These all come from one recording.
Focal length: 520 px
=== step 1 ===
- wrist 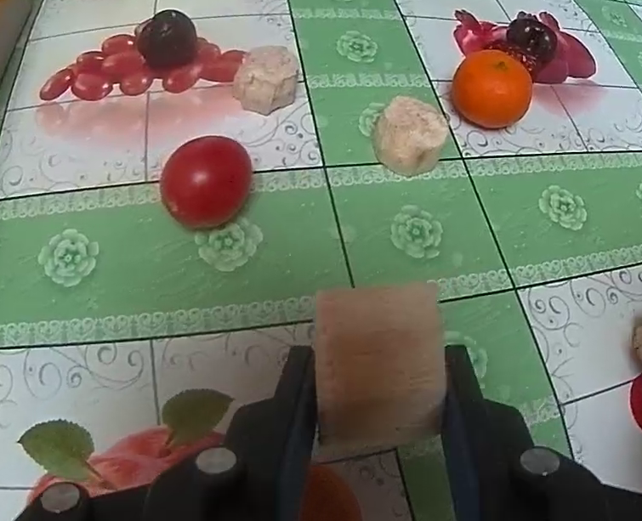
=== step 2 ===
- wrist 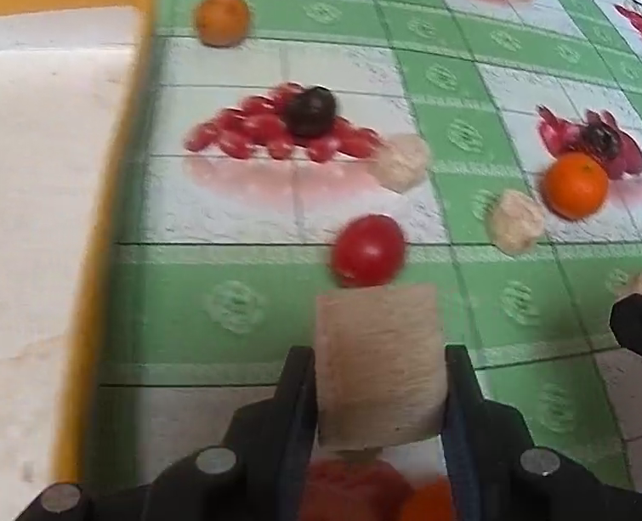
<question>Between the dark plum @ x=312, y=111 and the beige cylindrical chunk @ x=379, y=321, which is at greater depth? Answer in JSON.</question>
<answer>{"result": "dark plum"}</answer>
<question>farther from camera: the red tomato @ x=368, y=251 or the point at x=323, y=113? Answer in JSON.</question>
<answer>{"result": "point at x=323, y=113"}</answer>
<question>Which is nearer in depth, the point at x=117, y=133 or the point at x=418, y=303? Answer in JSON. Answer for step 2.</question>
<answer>{"result": "point at x=418, y=303"}</answer>
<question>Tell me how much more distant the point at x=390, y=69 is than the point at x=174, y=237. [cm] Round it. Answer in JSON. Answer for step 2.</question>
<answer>{"result_cm": 8}</answer>
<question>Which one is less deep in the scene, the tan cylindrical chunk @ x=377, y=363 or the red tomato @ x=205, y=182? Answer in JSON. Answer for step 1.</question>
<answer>{"result": "tan cylindrical chunk"}</answer>
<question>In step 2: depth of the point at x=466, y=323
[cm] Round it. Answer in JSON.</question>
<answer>{"result_cm": 21}</answer>
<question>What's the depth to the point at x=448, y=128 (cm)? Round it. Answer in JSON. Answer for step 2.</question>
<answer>{"result_cm": 27}</answer>
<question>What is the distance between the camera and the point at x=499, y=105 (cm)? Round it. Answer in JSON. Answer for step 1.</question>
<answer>{"result_cm": 20}</answer>
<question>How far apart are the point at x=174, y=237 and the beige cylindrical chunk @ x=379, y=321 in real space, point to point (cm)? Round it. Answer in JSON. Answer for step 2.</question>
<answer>{"result_cm": 13}</answer>
